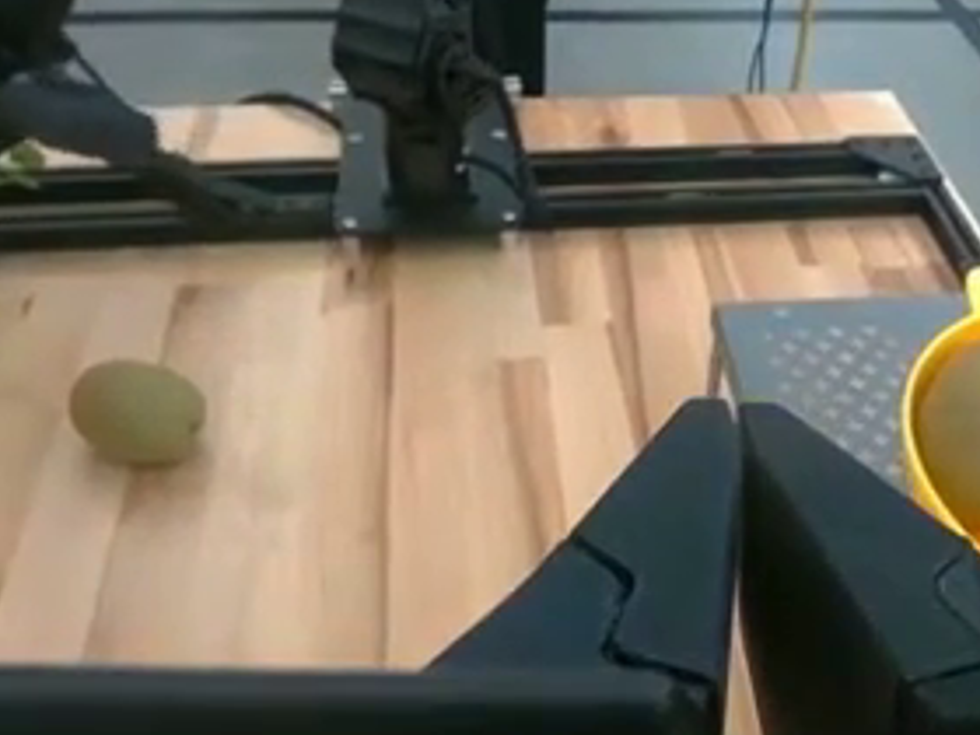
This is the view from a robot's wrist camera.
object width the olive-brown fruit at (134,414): 0.069 m
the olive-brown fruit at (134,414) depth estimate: 0.596 m
